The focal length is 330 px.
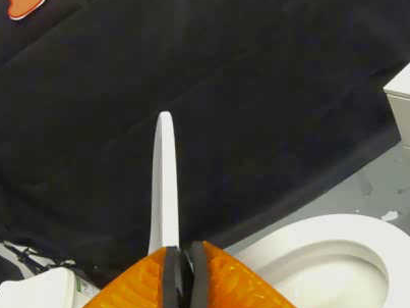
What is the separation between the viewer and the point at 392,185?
1.120 metres

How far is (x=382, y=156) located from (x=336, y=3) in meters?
0.739

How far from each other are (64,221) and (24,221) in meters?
0.172

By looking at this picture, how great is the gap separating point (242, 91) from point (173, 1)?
371mm

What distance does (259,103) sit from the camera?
1.027m

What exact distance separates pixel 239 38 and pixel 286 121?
354 millimetres

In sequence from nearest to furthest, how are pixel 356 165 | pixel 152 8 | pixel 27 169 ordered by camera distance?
pixel 152 8 < pixel 27 169 < pixel 356 165

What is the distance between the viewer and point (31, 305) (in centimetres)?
45.3

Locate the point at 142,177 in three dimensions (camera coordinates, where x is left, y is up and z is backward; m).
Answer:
(0.205, -0.089, -1.078)

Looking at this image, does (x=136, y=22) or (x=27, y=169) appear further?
(x=27, y=169)

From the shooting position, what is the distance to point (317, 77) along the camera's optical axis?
3.361 ft

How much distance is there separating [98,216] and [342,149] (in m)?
0.946

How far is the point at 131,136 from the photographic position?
997mm

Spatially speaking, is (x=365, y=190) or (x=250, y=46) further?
(x=365, y=190)

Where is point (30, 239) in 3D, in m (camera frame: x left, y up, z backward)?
(0.709, -0.428, -1.218)

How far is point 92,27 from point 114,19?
0.065 meters

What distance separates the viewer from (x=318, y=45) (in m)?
0.973

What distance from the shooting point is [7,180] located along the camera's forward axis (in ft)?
3.377

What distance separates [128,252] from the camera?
1.298m

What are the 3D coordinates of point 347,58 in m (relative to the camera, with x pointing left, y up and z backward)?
(-0.487, 0.352, -1.011)

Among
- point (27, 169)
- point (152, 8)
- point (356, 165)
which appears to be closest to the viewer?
point (152, 8)

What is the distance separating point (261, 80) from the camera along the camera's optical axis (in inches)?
39.04

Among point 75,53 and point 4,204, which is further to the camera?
point 4,204
